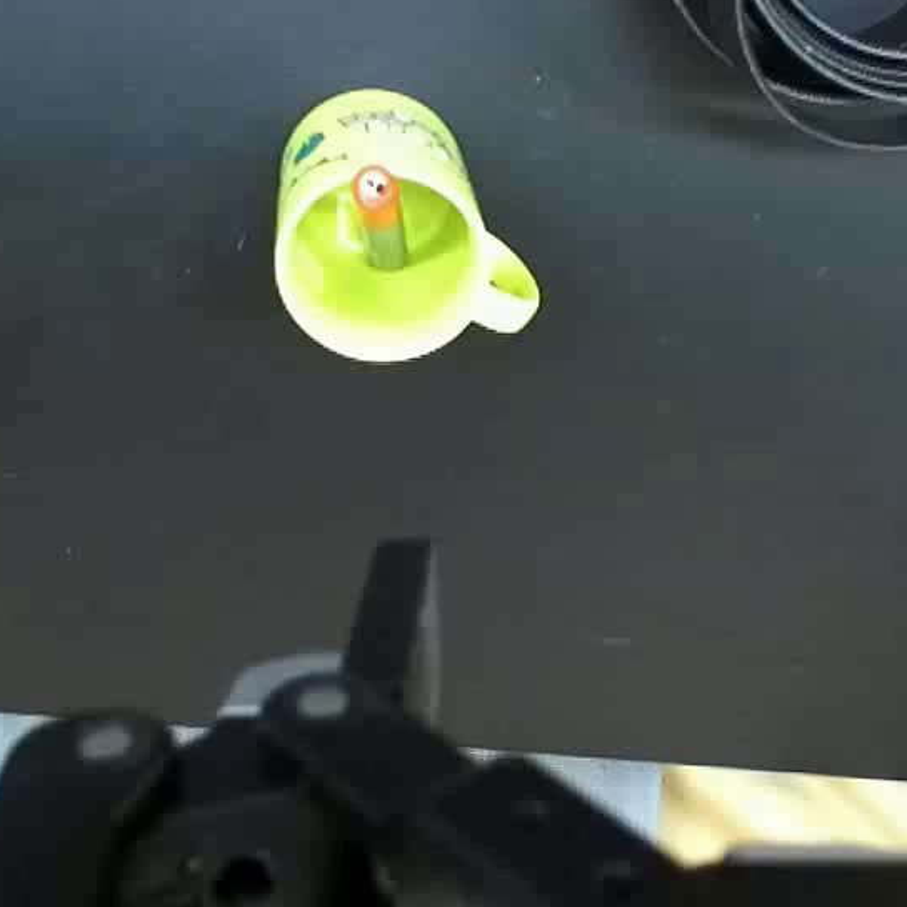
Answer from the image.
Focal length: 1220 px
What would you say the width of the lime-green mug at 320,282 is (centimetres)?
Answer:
Close to 9.1 cm.
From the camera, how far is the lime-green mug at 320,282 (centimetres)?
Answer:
The camera is 54.3 cm from the lime-green mug at 320,282.
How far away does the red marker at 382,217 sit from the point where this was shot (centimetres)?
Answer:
I'd say 47.9 cm.
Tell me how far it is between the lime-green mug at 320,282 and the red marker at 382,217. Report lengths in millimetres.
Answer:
Just about 76 mm.
